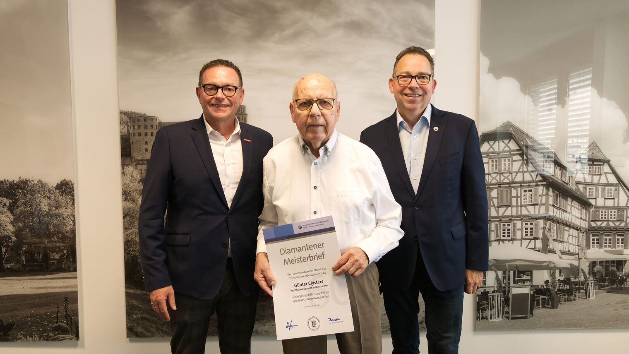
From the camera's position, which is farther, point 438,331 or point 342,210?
point 438,331

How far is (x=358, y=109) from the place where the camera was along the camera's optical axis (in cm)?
253

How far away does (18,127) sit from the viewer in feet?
8.38

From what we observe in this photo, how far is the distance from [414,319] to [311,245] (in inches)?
34.9

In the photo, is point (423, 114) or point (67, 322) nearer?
point (423, 114)

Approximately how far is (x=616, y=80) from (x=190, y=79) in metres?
3.14

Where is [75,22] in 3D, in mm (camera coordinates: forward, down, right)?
(2506, -1135, -1761)

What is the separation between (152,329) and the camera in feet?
8.41

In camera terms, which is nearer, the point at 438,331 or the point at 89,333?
the point at 438,331

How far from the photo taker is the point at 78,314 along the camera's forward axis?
260 centimetres

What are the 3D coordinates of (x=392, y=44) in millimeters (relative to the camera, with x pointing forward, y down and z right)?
(2490, -971, 570)

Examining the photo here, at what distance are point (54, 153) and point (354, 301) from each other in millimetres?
2465

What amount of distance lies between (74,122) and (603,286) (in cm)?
418

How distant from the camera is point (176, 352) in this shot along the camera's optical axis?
5.90ft

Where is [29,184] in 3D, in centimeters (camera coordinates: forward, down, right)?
(256, 6, -214)

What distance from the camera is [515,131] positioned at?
2.51 metres

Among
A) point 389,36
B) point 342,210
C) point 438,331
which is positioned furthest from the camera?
point 389,36

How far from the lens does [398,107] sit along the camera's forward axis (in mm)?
1887

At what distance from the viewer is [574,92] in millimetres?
2510

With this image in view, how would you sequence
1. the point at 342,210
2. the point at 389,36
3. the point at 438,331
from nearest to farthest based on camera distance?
the point at 342,210
the point at 438,331
the point at 389,36

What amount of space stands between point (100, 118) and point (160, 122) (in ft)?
1.50

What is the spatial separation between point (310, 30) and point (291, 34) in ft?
0.48

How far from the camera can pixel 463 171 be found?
178 centimetres
